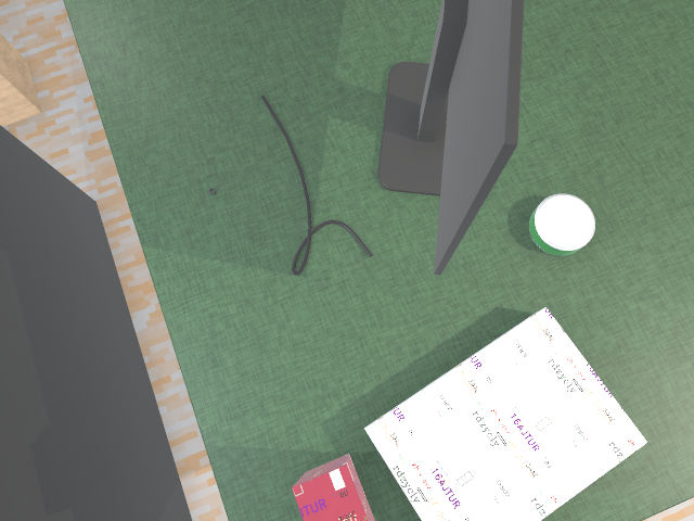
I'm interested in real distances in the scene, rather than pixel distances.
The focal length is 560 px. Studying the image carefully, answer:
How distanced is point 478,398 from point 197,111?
0.600 m

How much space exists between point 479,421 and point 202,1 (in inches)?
31.13

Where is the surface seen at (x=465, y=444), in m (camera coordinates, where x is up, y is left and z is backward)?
(-0.228, -0.147, -0.695)

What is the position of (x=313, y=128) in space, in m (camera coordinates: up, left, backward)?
(0.205, 0.051, -0.872)

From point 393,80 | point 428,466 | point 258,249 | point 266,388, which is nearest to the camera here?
point 428,466

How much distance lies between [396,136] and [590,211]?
0.986ft

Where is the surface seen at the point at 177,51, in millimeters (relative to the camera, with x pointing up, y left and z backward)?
(340, 277, -914)

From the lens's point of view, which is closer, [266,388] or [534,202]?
[266,388]

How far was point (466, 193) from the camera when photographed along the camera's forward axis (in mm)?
466

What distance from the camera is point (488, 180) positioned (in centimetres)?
39.0

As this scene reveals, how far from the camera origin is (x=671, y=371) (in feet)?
2.507

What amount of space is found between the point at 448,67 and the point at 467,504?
0.524m

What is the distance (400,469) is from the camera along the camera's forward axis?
0.689 m

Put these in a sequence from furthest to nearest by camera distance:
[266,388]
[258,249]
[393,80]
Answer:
1. [393,80]
2. [258,249]
3. [266,388]

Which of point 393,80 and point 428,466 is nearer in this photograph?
point 428,466

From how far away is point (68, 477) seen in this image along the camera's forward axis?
3.423ft

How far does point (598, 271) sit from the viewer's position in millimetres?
803

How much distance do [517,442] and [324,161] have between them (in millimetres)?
478

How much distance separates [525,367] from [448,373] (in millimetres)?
99

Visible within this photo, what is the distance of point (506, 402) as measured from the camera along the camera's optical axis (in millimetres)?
707

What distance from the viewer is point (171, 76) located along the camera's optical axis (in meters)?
0.902

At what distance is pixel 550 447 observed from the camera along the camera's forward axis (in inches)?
27.24
